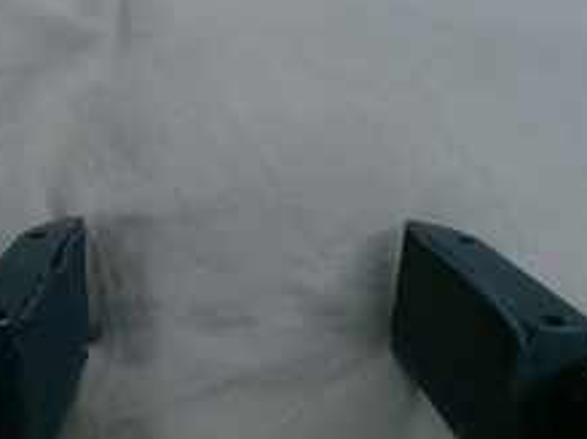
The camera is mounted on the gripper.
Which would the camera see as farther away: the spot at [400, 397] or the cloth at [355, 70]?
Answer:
the cloth at [355, 70]
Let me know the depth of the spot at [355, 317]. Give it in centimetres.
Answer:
11.5 centimetres
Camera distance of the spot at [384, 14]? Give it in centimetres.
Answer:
17.7 centimetres
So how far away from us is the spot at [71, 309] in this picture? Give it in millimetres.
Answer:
87 millimetres
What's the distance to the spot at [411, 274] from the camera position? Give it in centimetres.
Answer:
10.2 centimetres
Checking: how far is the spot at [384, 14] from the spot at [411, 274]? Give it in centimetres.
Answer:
10.2 centimetres
